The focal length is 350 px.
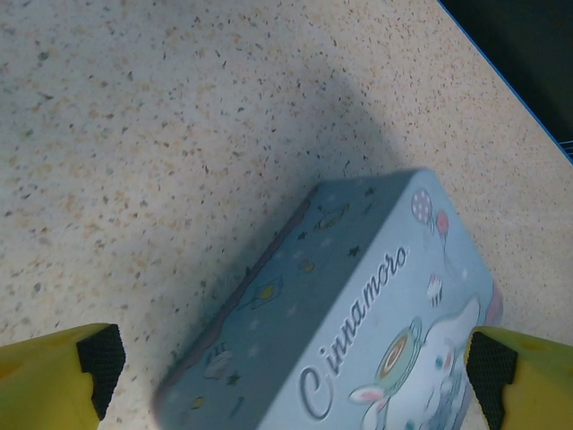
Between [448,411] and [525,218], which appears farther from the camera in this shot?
[525,218]

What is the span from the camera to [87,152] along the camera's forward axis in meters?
0.154

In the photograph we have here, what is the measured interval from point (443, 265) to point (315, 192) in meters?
0.087

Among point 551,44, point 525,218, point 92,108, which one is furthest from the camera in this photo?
point 525,218

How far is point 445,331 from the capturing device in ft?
0.589

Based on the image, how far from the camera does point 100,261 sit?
0.518 ft

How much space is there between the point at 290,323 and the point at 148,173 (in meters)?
0.098

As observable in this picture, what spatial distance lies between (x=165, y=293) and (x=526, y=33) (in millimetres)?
407

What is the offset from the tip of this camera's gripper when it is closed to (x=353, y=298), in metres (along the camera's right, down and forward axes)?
(0.026, 0.000, 0.050)

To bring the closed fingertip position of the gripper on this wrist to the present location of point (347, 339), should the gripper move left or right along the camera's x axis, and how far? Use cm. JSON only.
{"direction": "right", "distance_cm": 2.4}

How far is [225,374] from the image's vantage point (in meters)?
0.149

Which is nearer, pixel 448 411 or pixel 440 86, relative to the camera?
pixel 448 411

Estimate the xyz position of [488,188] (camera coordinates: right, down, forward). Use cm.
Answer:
(20.9, -2.7, 35.8)

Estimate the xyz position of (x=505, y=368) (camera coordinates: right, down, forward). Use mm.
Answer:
(49, 35, 78)

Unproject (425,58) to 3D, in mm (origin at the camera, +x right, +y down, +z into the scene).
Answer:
(118, -132, 294)

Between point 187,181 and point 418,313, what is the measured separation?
132 mm

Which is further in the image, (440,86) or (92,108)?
(440,86)

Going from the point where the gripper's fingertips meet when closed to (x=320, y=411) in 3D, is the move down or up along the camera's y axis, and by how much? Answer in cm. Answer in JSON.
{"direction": "down", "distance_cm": 4.1}

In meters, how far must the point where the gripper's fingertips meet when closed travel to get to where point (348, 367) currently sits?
0.060

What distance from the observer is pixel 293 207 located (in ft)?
0.715

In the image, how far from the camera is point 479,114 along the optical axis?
1.136 ft

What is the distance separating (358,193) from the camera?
0.188 metres

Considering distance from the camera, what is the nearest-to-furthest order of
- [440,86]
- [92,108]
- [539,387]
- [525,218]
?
[539,387]
[92,108]
[440,86]
[525,218]

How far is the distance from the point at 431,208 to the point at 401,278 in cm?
4.2

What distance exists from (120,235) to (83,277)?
2.4cm

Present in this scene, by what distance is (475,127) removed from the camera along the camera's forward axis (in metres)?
0.342

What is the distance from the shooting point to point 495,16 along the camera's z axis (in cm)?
33.2
